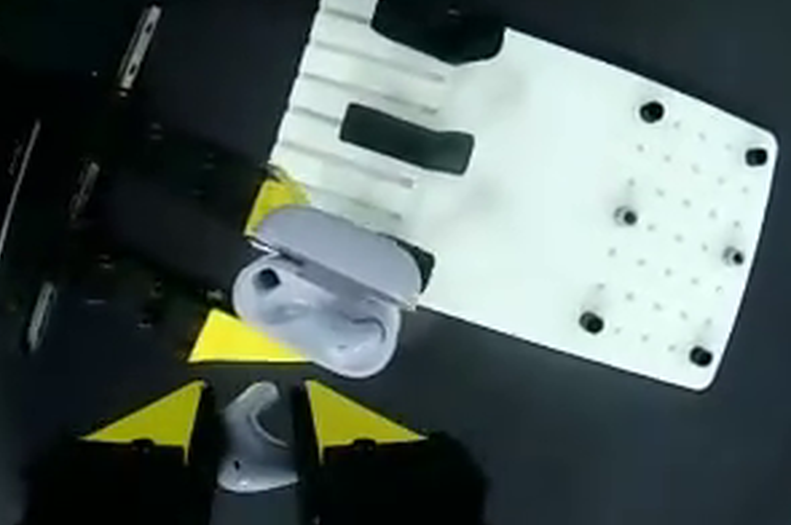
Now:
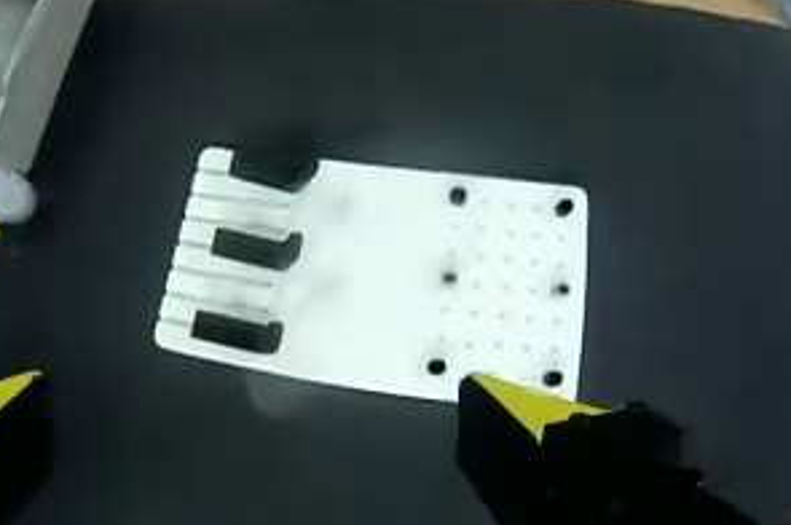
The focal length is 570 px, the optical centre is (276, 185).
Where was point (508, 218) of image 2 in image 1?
[697, 152]
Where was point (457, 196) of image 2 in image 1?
[650, 112]
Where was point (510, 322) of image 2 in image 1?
[675, 282]
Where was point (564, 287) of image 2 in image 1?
[736, 253]
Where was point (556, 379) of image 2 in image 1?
[704, 358]
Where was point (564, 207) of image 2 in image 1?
[756, 156]
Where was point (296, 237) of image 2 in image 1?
[465, 136]
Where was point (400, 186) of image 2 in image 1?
[588, 83]
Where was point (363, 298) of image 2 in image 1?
[523, 221]
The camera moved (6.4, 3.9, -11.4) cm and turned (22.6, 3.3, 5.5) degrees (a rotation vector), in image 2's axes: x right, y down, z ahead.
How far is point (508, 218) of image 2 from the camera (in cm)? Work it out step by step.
Same point in image 1: (697, 152)
Lens distortion: too large to triangulate
Depth by eye ≈ 37.6 cm
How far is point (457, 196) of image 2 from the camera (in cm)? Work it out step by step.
Same point in image 1: (650, 112)
Lens distortion: too large to triangulate
Depth by eye ≈ 38.3 cm
